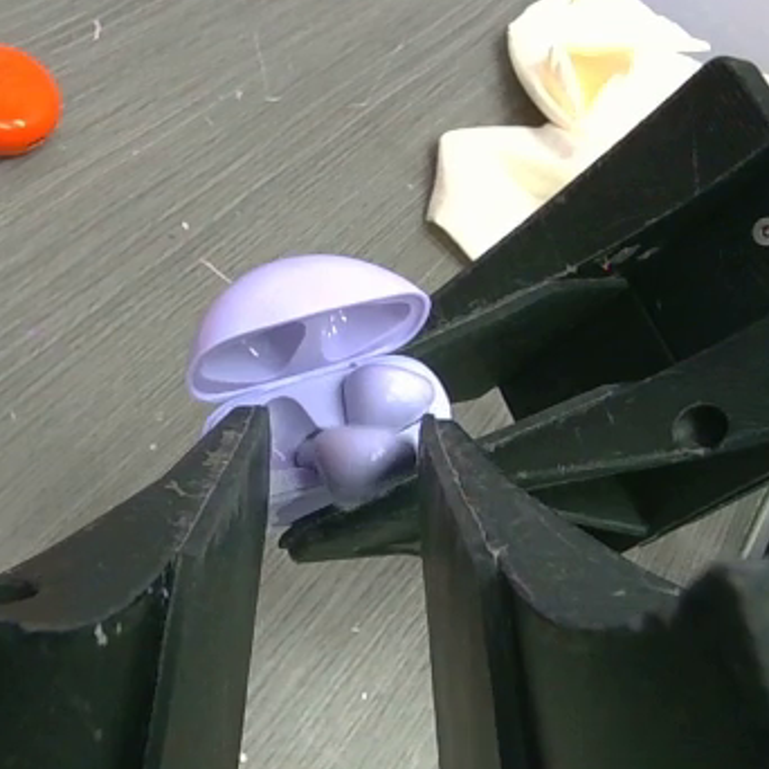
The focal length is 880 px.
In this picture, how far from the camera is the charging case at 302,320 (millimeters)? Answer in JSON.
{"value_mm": 150}
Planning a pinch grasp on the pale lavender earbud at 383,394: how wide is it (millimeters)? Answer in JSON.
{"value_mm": 10}
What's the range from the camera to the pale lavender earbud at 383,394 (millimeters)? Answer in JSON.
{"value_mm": 154}
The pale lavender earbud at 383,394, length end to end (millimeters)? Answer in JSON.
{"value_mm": 16}
